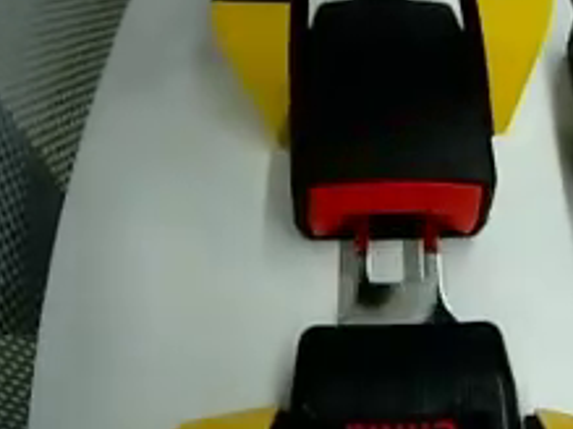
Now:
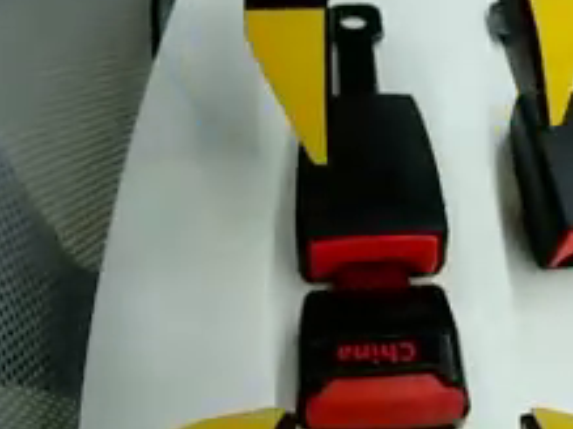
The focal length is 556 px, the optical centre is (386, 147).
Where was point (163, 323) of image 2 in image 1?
[134, 282]
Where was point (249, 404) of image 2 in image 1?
[238, 390]
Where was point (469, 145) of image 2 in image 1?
hidden
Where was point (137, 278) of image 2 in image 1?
[105, 225]
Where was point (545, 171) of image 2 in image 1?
out of view
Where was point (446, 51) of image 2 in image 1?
out of view
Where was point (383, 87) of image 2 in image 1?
out of view
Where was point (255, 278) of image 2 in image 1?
[250, 227]
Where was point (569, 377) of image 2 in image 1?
out of view
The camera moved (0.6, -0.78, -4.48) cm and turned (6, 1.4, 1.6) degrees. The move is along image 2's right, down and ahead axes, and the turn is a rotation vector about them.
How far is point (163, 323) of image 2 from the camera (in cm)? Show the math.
Match in image 1: (134, 282)
Lens distortion: too large to triangulate
Depth: about 18.5 cm
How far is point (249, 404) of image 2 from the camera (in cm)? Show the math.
Match in image 1: (238, 390)
Lens distortion: too large to triangulate
Depth: about 17.0 cm
